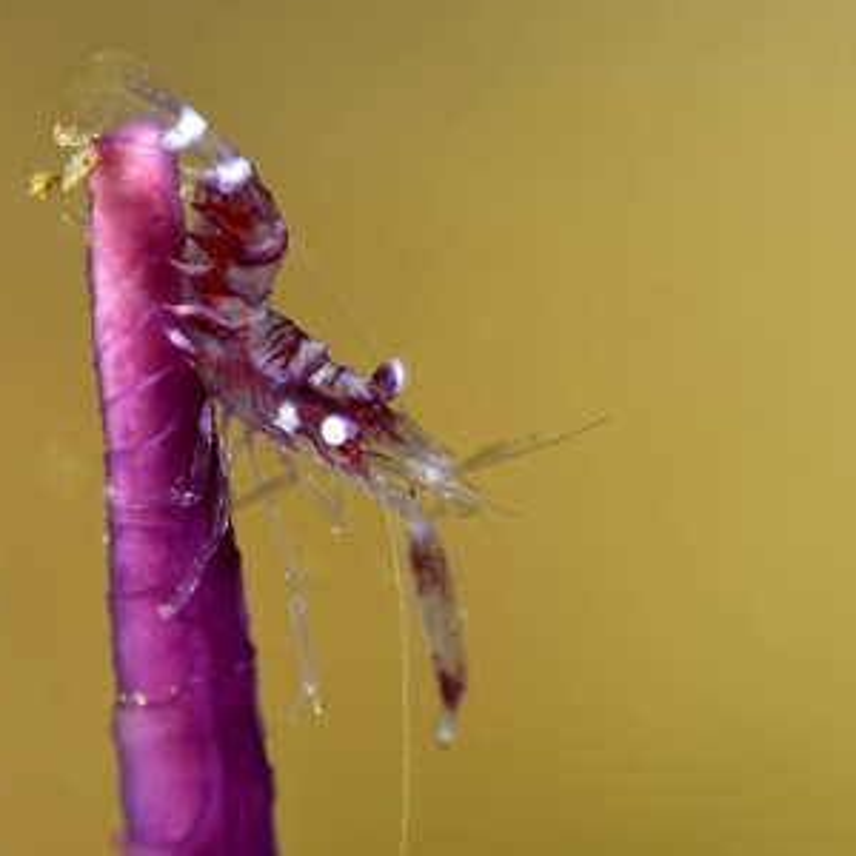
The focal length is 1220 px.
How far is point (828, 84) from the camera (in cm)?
5.2
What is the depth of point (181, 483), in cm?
3.8
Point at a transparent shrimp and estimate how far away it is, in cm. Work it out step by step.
Position in the image: (289, 372)
Opposite edges: (101, 58), (455, 720)
Size in the image = √((455 - 101)² + (720 - 58)²) = 751 px
Real size ≈ 2.5 cm
Distance = focal length · real size / size in the image = 1220 · 2.5 / 751 = 4.1 cm
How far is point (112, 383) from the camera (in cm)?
3.8
